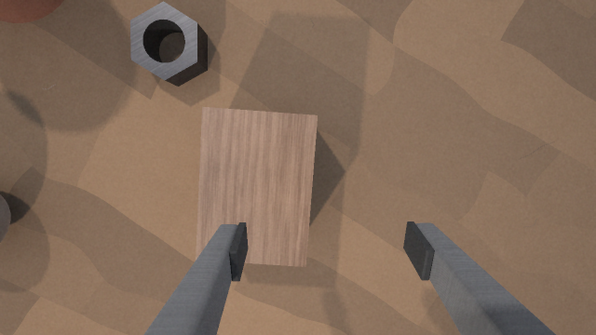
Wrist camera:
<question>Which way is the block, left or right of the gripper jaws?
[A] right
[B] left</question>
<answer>B</answer>
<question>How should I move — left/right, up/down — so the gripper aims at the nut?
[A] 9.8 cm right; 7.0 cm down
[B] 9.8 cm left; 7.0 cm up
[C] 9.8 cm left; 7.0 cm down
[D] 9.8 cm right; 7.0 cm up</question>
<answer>B</answer>
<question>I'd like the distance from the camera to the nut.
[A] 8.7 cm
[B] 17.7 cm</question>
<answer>B</answer>
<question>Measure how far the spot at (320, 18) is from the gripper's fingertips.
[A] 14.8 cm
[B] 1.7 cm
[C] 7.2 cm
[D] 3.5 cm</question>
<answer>A</answer>
